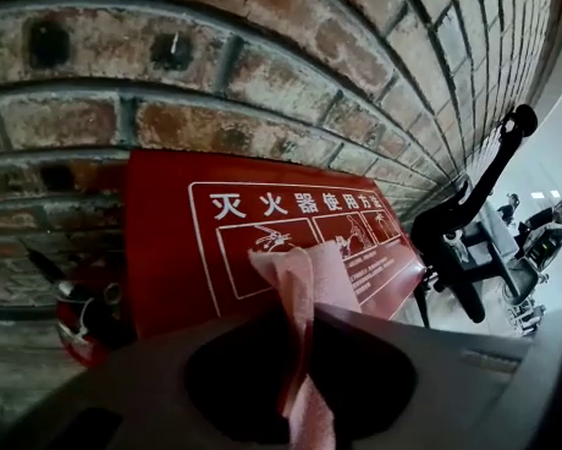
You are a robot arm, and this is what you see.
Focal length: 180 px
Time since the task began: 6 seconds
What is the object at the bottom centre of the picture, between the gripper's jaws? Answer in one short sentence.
It is a piece of pink cloth.
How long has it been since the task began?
6 seconds
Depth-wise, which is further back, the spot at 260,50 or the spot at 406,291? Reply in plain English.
The spot at 406,291 lies farther out.
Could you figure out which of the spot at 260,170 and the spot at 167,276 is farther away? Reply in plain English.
The spot at 260,170 is the farther one.
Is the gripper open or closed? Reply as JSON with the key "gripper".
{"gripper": "closed"}
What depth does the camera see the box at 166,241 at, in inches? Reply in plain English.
Around 4 in.
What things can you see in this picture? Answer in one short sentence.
I can see a brick wall, a red box with white Chinese writing, a pink cloth, the gripper, and black equipment on the right.
